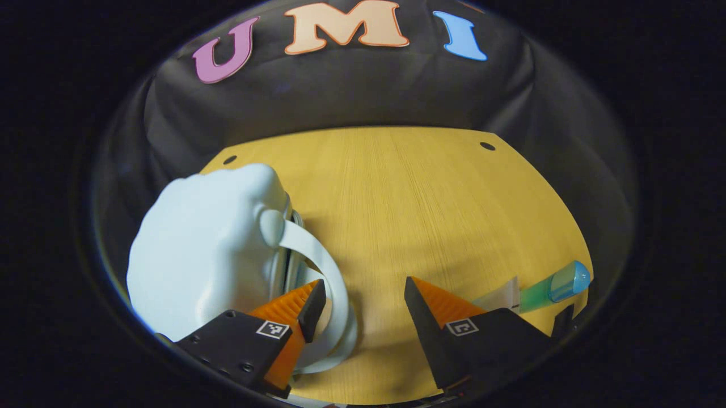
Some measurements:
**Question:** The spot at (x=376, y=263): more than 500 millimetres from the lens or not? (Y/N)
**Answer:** N

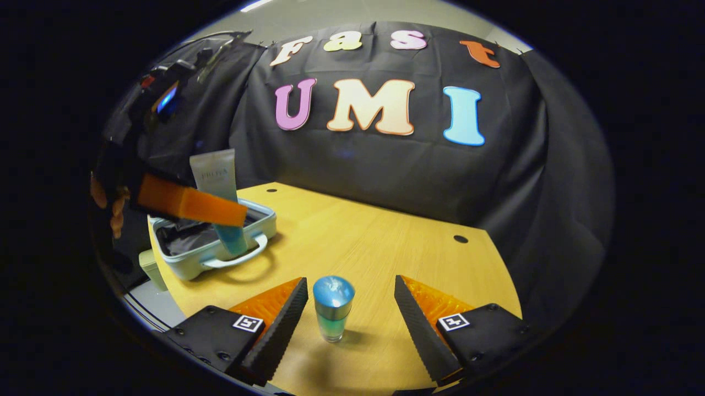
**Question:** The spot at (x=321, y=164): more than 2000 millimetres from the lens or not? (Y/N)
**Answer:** N

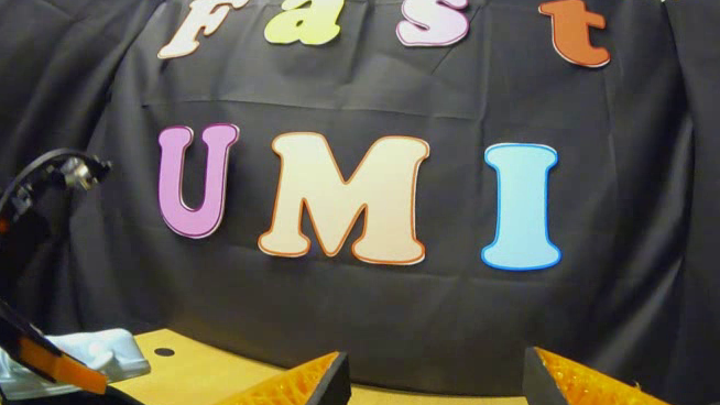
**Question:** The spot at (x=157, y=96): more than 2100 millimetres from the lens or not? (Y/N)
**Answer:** N

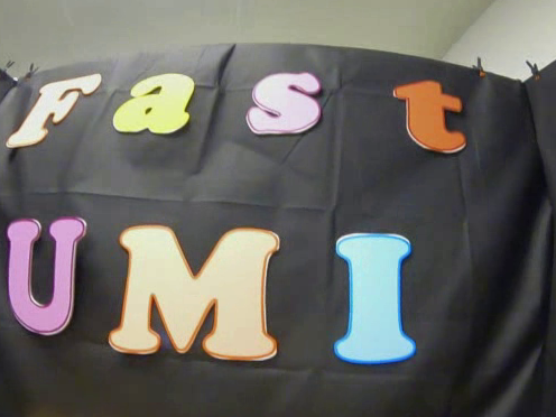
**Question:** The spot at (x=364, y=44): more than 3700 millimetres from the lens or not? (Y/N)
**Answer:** N

